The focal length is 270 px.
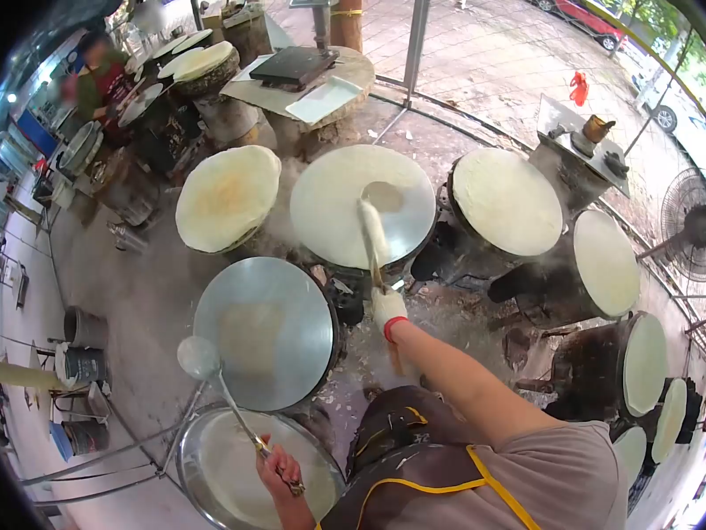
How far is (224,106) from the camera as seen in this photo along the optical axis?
1.359m

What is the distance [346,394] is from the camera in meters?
1.325

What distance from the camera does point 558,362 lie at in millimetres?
955

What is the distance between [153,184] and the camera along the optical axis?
164.1 cm

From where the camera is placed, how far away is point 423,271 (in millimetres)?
1156

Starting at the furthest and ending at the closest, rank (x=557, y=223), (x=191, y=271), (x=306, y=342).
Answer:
(x=191, y=271)
(x=557, y=223)
(x=306, y=342)

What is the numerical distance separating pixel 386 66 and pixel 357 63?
1801 mm

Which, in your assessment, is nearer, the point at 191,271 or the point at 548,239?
the point at 548,239

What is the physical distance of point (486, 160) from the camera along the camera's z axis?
766 millimetres

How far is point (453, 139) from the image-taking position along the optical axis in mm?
1859

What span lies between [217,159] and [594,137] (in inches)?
55.84

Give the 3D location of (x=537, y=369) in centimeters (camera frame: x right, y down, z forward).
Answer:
(113.1, 65.1, 129.8)

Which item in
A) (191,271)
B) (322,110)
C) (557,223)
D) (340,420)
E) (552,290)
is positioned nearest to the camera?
(557,223)

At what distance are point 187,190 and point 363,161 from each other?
0.599 metres

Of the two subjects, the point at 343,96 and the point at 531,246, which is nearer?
the point at 531,246

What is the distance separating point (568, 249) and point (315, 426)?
1.148 meters

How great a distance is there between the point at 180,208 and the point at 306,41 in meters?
3.119

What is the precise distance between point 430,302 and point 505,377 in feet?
2.148

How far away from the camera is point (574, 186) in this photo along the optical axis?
0.774 meters

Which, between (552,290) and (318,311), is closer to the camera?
(318,311)

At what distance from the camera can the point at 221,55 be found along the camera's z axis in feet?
3.648

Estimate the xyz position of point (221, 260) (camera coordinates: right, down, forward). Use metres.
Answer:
(-0.847, -0.030, 1.600)

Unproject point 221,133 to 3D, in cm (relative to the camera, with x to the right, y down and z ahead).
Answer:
(-96.9, -95.1, 163.8)
